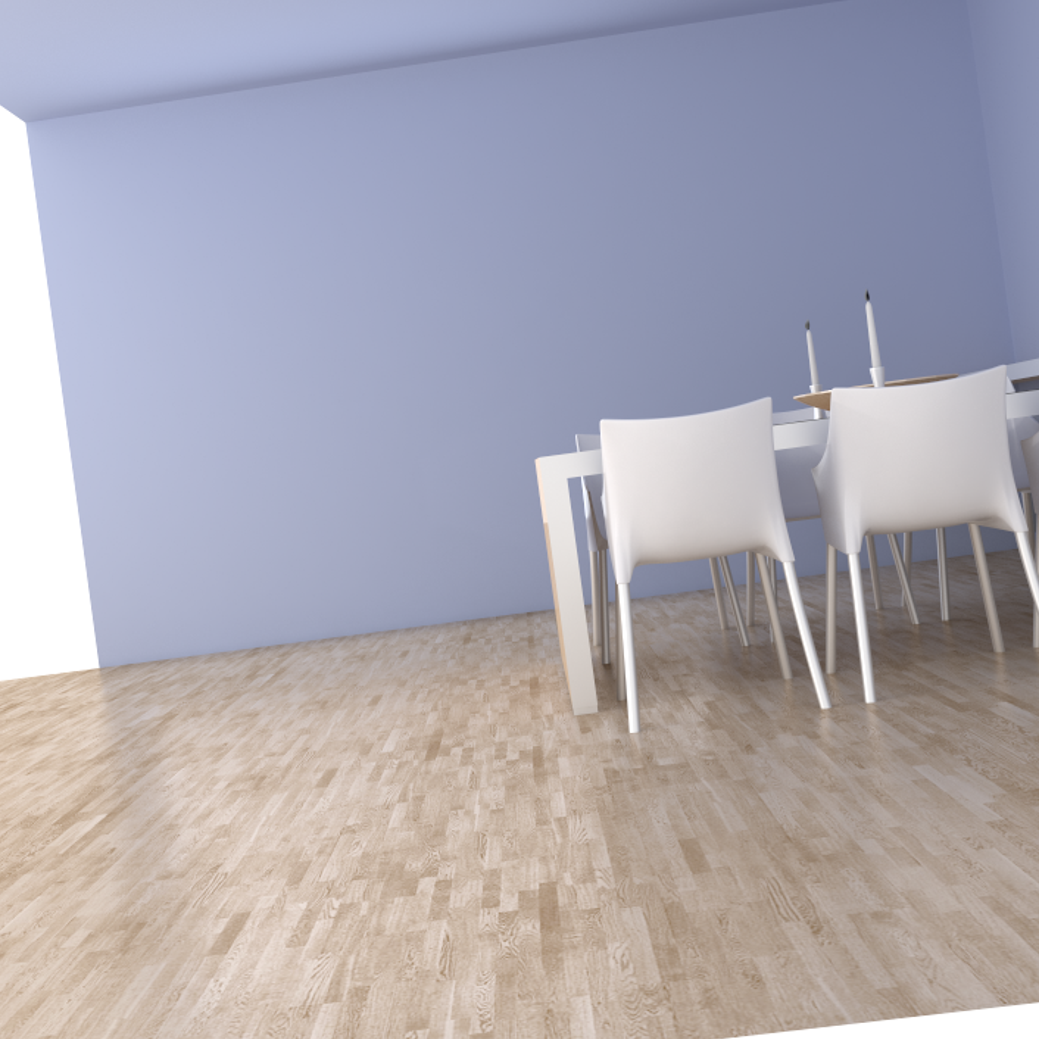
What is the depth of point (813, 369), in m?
4.401
